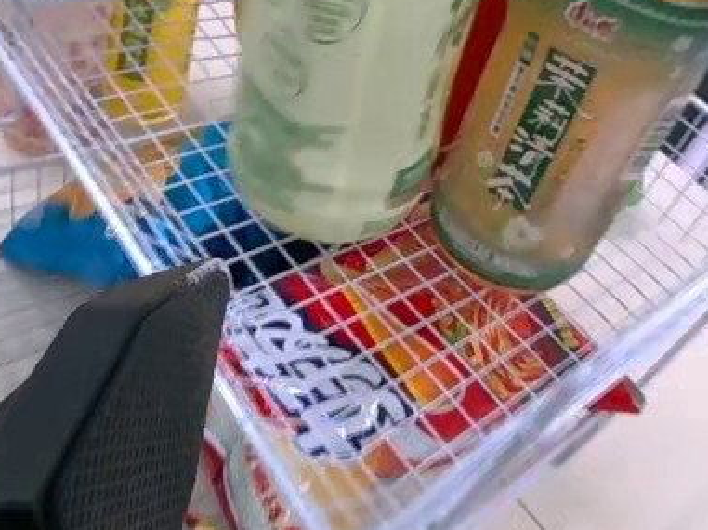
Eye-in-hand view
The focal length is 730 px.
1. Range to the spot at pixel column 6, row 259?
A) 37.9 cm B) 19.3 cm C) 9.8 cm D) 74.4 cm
A
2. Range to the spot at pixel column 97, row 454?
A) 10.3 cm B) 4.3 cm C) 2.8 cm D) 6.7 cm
D
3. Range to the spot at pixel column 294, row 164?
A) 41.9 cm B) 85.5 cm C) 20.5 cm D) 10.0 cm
C
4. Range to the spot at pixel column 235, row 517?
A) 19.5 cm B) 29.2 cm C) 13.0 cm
B
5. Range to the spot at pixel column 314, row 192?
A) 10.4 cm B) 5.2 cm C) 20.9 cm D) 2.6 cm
C
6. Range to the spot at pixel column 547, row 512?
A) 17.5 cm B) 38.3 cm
B
